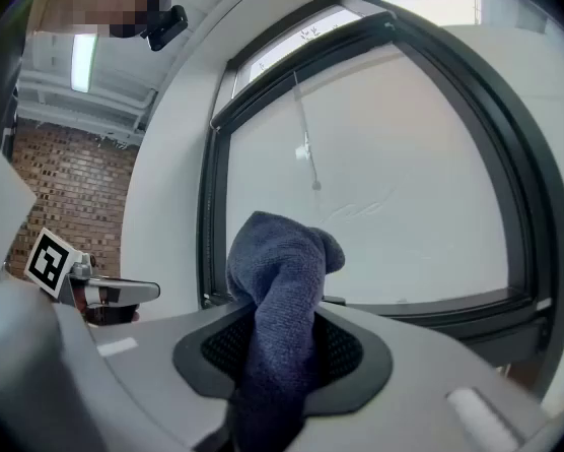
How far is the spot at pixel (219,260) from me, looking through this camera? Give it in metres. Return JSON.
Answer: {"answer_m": 0.569}
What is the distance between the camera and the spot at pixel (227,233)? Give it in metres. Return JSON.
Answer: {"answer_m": 0.604}
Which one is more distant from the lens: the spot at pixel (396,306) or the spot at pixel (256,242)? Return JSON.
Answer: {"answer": "spot at pixel (396,306)"}
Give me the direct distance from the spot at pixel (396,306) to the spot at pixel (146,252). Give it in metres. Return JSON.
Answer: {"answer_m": 0.735}
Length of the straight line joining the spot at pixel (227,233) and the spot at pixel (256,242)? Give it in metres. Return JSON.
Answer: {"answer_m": 0.537}
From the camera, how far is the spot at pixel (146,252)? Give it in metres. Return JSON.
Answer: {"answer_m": 0.439}
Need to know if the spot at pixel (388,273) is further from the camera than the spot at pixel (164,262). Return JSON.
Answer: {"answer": false}
